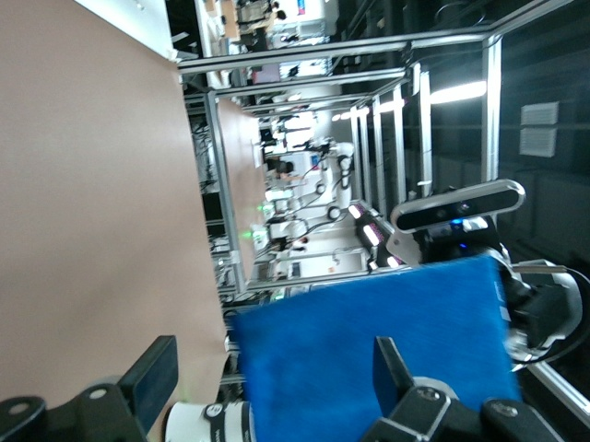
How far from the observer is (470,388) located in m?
0.198

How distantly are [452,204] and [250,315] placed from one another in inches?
9.07

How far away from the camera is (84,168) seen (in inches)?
26.06

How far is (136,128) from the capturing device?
90.6 cm

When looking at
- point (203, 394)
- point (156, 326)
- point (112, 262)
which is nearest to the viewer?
point (112, 262)

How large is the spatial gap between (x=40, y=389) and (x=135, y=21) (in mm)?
927

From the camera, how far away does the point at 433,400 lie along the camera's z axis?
0.339 feet

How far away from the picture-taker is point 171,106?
1203 millimetres

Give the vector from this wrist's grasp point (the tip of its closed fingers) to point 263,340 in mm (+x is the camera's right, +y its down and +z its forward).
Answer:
(-10, 5, 44)

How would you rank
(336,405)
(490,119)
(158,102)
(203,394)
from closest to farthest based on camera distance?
(336,405) < (158,102) < (203,394) < (490,119)

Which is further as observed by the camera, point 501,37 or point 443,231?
point 501,37

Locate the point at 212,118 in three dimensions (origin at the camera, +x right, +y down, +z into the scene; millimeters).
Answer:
(-437, -547, 1826)

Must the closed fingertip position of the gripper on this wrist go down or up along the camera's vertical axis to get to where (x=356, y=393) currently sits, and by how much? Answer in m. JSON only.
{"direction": "down", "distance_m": 0.032}

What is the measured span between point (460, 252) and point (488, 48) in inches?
48.38

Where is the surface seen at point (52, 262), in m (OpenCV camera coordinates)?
(-0.378, 0.058, 0.544)

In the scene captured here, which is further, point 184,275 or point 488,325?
point 184,275

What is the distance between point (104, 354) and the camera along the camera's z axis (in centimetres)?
65.1

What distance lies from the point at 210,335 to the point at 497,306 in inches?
49.25

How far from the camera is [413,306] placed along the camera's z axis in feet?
0.691

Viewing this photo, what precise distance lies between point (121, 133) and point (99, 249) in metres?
0.300

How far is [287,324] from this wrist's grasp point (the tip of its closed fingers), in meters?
0.046

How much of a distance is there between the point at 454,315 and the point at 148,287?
2.642 ft

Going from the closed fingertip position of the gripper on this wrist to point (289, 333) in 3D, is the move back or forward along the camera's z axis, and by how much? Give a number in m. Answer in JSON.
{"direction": "forward", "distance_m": 0.044}

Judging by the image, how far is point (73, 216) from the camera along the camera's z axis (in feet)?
2.000

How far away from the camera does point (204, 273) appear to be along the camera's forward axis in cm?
133.9

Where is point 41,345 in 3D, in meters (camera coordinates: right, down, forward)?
(-0.363, 0.172, 0.503)

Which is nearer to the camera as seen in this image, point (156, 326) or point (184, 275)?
point (156, 326)
